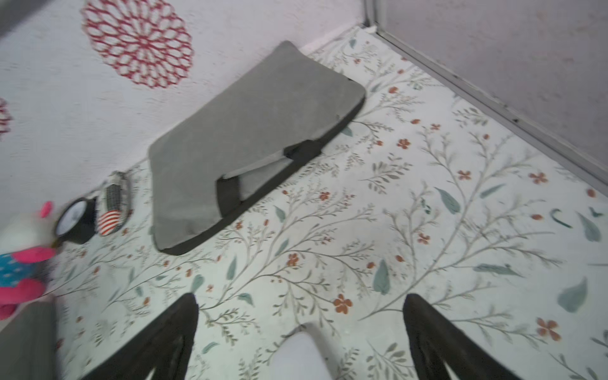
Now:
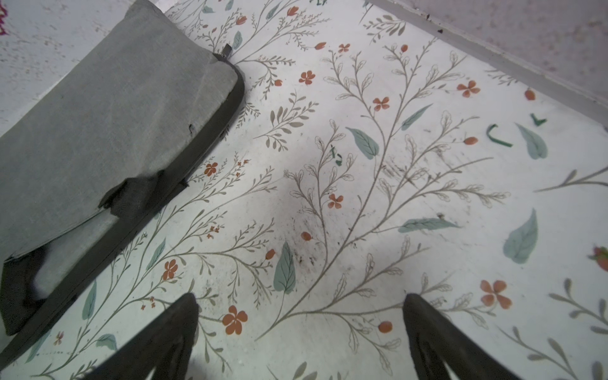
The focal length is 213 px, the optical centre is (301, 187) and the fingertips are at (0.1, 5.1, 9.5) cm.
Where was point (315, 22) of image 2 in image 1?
[412, 102]
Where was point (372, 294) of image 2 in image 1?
[449, 308]
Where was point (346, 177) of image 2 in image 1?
[433, 223]
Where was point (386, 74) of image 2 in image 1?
[470, 154]
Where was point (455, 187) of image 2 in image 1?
[521, 248]
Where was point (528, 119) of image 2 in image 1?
[587, 210]
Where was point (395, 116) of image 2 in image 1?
[475, 186]
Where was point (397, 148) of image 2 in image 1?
[475, 210]
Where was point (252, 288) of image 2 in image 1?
[356, 285]
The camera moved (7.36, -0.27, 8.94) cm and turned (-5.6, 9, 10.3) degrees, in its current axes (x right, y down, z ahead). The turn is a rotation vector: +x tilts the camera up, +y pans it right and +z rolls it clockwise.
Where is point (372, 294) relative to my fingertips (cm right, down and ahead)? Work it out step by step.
In image 1: (449, 308)
Lens distortion: small, but non-square pixels can throw off triangulation
Depth by eye ~ 13.5 cm
Right of the camera ~ 4.5 cm
Down from the camera ~ 6.3 cm
Offset = (right, down, depth) - fingertips = (4.5, 6.3, 13.5) - (0.1, 5.1, 9.5) = (4.4, 1.2, 4.0) cm
If I closed now, would that point be between the fingertips? no
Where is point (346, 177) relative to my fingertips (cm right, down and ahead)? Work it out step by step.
In image 1: (433, 223)
Lens distortion: small
Corrected for the turn = (433, 223) rotated by (5.6, -9, -10.3) degrees = (392, 181)
Parallax in x = 392 - 346 = 46 px
Pixels from centre = 392 - 301 = 91 px
Depth = (focal length * move right - pixels from centre * move ahead) / parallax = (213 * 7.36 - 91 * 8.94) / 46 = (1567.68 - 813.54) / 46 = 754.14 / 46 = 16.4 cm
Right of the camera = (x - centre x) * depth / focal length = (346 - 301) * 16.4 / 213 = 3.5 cm
Down from the camera = (y - centre y) * depth / focal length = (177 - 187) * 16.4 / 213 = -0.8 cm
Offset = (right, down, depth) - fingertips = (3.5, -0.8, 16.4) - (0.1, 5.1, 9.5) = (3.4, -5.9, 6.9) cm
If I closed now, would that point be between the fingertips? no
